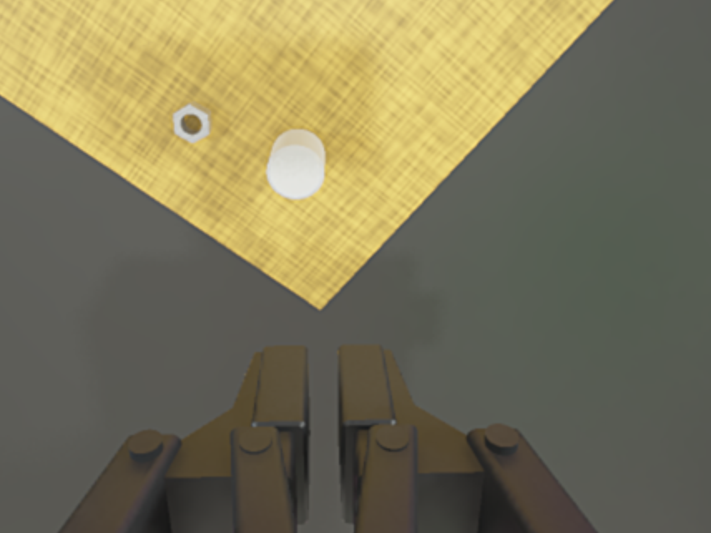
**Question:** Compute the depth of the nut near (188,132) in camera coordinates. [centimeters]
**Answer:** about 21.7 cm

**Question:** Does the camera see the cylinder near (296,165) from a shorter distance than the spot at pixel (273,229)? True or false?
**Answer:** true

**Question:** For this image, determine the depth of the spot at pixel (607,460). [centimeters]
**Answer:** about 31.6 cm

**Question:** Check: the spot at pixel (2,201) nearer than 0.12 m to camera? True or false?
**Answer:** false

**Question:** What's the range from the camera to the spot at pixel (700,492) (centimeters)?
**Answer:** about 33.0 cm

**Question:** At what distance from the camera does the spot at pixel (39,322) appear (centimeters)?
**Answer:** about 26.2 cm

